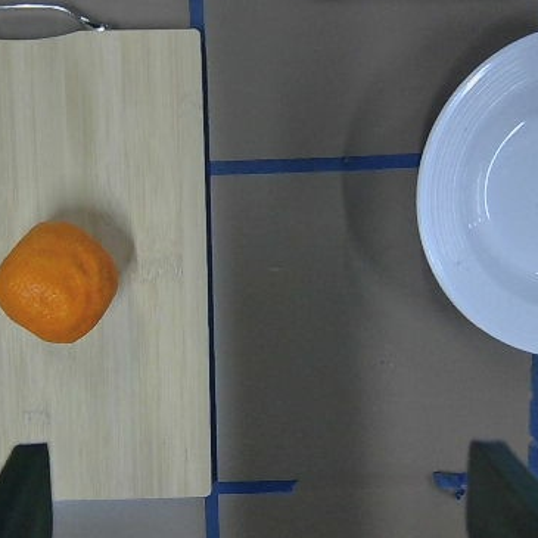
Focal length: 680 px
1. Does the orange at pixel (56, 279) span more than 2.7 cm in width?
Yes.
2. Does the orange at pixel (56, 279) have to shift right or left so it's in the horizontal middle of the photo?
Right.
